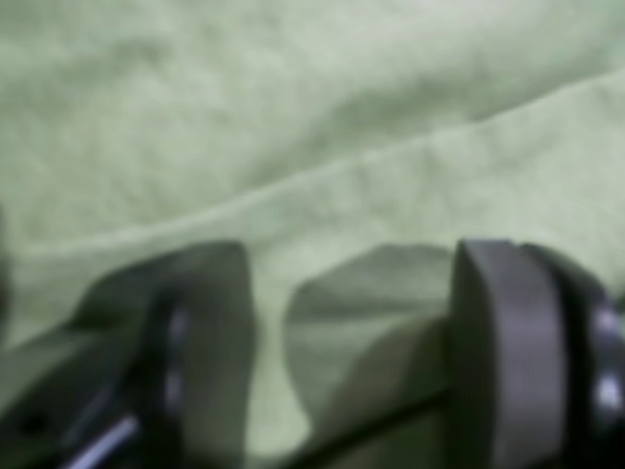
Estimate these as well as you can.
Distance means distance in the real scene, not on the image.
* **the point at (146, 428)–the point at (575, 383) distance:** 46 millimeters
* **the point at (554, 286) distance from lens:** 94 millimeters
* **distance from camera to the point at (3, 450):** 79 millimeters
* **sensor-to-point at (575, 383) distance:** 85 millimeters
